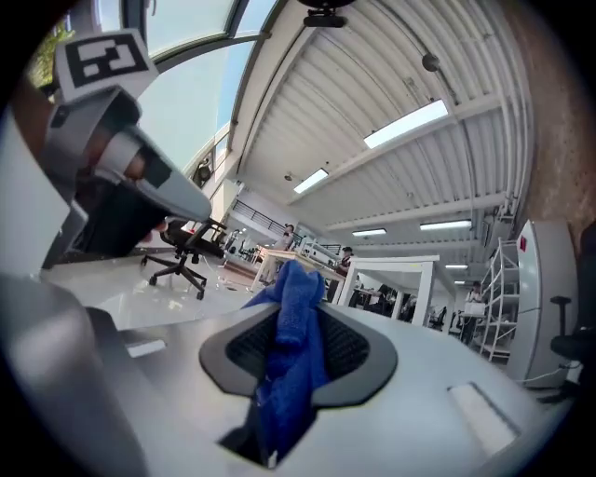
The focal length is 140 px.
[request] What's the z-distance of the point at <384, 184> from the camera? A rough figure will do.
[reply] 2.6 m or so.
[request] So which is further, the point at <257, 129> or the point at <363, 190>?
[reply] The point at <363, 190> is further away.
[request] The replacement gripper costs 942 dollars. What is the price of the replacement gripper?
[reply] The replacement gripper costs 942 dollars.
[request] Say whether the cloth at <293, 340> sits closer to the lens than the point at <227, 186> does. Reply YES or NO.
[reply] YES
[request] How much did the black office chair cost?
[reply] I can't tell what the chair cost from the photo.
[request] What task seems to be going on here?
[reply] A gripper seems to be picking up or handling a piece of blue cloth.
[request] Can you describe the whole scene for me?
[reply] This is a fisheye view of a large, bright indoor workspace with a white ribbed ceiling, long ceiling lights and big windows on the left. In the foreground are gripper parts with some blue fabric between the black fingertips. Tables, a black office chair and a few people can be seen further back.
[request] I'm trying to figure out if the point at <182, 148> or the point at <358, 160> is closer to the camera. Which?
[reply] The closer one is the point at <182, 148>.
